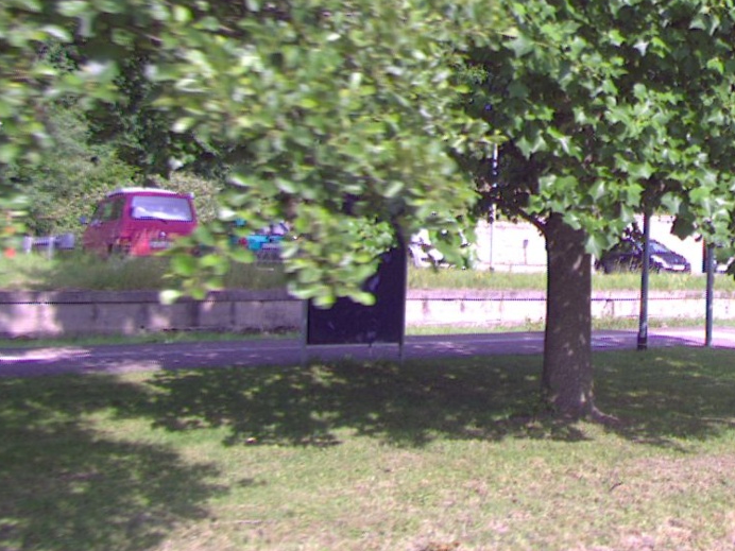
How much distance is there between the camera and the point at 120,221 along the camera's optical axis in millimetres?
25185

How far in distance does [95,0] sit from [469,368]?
10.7m

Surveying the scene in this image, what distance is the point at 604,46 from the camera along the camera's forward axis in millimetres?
7144

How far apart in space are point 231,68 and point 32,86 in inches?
18.7

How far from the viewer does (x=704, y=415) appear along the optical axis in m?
10.1

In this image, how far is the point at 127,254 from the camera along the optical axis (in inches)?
977

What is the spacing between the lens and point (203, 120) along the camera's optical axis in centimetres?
260

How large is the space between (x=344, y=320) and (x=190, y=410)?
9.80 ft

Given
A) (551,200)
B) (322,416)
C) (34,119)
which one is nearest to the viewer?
(34,119)

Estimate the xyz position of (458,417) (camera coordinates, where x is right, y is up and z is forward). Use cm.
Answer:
(91, -135, 1037)

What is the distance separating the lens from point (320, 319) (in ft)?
43.6

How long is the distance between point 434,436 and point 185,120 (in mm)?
7106

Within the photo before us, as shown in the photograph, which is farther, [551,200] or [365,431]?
[365,431]

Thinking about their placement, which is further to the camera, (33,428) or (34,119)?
(33,428)

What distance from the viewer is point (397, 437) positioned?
30.9ft

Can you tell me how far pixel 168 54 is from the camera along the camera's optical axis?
2.86 meters

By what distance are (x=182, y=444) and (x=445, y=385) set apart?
3.91 metres

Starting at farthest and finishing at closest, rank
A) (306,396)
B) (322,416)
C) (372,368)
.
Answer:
(372,368)
(306,396)
(322,416)

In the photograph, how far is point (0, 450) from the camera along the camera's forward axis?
9.17 metres

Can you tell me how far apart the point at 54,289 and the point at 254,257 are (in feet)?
69.2

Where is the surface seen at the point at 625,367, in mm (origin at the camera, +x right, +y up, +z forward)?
(3535, -1231, 14179)

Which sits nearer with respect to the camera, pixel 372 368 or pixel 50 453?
pixel 50 453

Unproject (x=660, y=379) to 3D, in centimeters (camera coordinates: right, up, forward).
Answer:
(375, -130, 1318)
